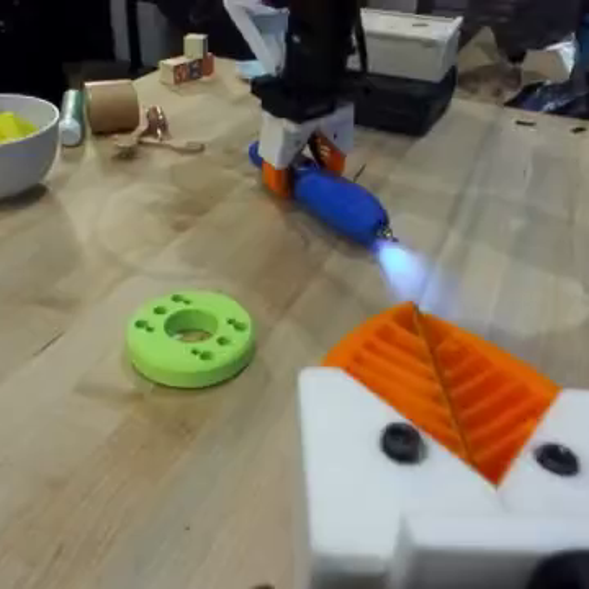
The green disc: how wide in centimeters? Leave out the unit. 8.4
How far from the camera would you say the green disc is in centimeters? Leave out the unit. 43.5
